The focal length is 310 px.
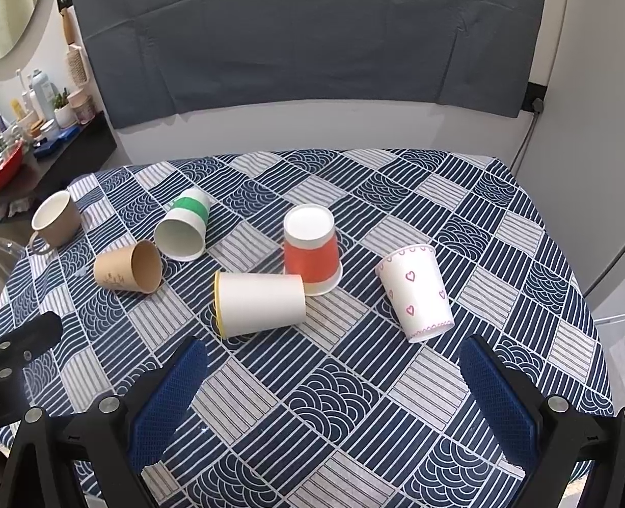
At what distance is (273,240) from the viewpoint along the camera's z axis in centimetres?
42.5

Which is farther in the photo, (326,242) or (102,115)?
(102,115)

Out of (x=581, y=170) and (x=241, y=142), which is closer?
(x=581, y=170)

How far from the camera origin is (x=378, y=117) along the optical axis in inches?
28.41

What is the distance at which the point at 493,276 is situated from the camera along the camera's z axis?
0.368 m

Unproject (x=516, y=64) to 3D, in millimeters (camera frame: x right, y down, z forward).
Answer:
(494, -466, 542)

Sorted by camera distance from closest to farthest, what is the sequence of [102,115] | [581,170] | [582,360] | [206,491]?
[206,491], [582,360], [581,170], [102,115]

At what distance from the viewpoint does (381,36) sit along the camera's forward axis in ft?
1.796

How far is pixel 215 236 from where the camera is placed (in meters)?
0.435

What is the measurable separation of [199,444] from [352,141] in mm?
751

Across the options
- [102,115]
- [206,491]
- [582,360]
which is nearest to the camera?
[206,491]

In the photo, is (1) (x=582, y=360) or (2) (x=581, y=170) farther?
(2) (x=581, y=170)

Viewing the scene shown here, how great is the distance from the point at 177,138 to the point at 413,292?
771 mm

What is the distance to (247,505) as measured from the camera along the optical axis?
219 millimetres

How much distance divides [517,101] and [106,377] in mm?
1011

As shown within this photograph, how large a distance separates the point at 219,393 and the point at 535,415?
30.2 centimetres

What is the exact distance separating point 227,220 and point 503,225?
16.82 inches

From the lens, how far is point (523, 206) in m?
0.449

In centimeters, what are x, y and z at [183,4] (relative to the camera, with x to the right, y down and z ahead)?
(-29.4, -54.4, 47.9)

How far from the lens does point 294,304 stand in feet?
1.016

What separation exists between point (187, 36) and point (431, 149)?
0.687 m

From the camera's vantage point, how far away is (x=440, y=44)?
1.789ft

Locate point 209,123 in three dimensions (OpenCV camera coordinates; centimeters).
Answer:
(-27.6, -34.3, 74.4)
